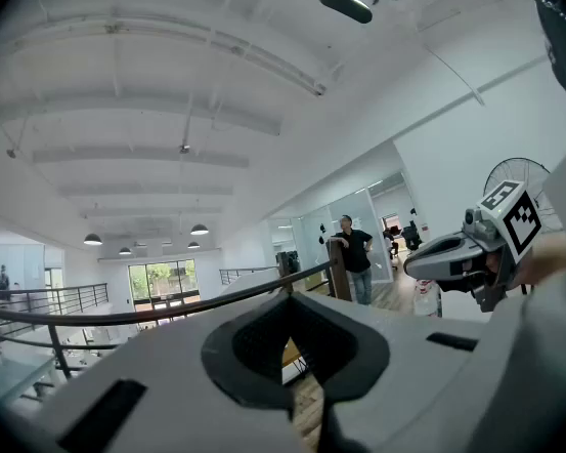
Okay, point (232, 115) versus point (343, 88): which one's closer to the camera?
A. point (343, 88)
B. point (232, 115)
A. point (343, 88)
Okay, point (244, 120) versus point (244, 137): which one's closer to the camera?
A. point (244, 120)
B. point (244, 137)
A. point (244, 120)
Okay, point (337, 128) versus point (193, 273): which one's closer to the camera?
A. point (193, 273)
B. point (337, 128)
B. point (337, 128)
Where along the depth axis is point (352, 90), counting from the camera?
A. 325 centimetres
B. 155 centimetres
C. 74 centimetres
B. 155 centimetres
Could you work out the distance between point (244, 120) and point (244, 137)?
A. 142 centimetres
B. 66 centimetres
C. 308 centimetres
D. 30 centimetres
B. 66 centimetres
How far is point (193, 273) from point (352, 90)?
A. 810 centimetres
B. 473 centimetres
A. 810 centimetres
